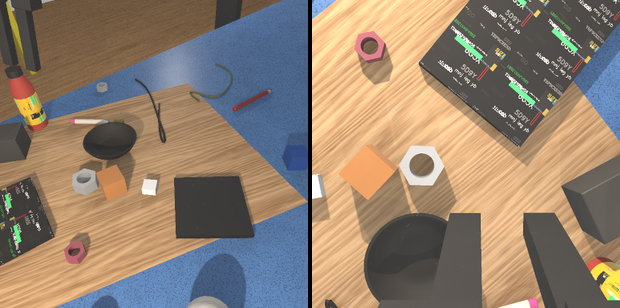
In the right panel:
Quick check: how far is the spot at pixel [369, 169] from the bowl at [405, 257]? Approximately 105 mm.
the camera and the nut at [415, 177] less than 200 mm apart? No.
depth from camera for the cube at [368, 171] Approximately 318 mm.
